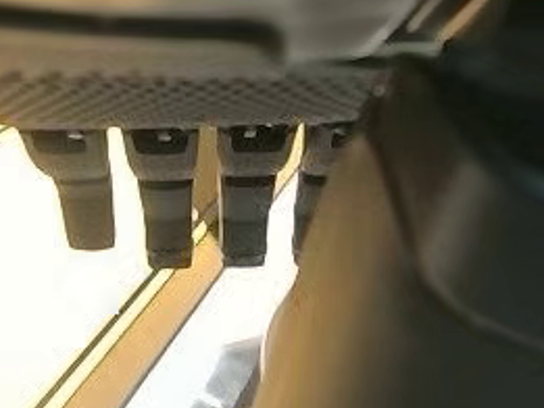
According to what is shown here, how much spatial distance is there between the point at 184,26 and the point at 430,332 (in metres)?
0.04

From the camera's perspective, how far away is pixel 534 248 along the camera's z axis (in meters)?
0.05

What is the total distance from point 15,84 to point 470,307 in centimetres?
5.6

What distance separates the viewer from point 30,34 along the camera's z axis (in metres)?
0.06

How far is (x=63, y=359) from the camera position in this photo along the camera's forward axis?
2.139 feet

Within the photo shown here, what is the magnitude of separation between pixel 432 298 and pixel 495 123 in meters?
0.01

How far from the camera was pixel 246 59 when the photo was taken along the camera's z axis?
2.59 inches

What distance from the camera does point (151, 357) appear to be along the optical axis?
0.62 metres

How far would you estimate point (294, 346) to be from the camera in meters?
0.07

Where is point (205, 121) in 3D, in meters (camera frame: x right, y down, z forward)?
(-0.009, -0.011, 0.089)

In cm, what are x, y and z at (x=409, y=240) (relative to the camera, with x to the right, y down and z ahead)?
(1.2, 0.3, 5.7)

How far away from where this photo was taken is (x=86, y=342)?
68.1 centimetres

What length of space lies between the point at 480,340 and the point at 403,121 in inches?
0.80

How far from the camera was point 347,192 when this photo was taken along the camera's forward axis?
64 mm

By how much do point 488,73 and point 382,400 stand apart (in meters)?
0.03

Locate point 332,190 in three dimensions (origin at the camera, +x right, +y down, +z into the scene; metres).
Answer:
(0.006, -0.001, 0.067)

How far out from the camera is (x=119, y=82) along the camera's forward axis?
0.07m
